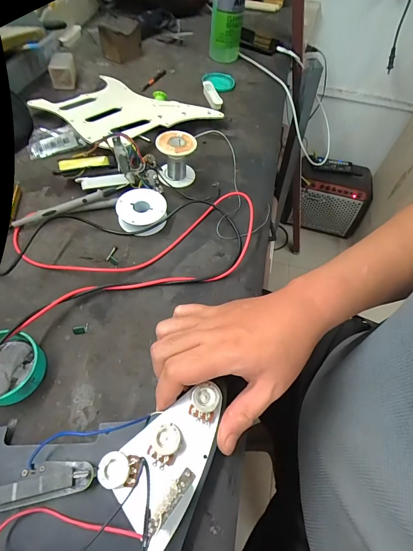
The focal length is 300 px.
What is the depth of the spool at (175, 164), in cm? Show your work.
Edge pixels: (176, 130), (176, 188)
Real size ≈ 8.1 cm
Size in the image = 188 − 130 = 58 px
Distance from the camera = focal length × real size / size in the image = 300 × 8.1 / 58 = 41.9 cm
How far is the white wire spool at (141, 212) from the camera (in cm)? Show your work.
Edge pixels: (115, 209), (167, 209)
Real size ≈ 6.6 cm
Size in the image = 167 − 115 = 52 px
Distance from the camera = focal length × real size / size in the image = 300 × 6.6 / 52 = 38.1 cm
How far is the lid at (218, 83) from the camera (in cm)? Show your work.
Edge pixels: (201, 78), (235, 86)
Real size ≈ 6.9 cm
Size in the image = √((235 − 201)² + (86 − 78)²) = 35 px
Distance from the camera = focal length × real size / size in the image = 300 × 6.9 / 35 = 59.1 cm
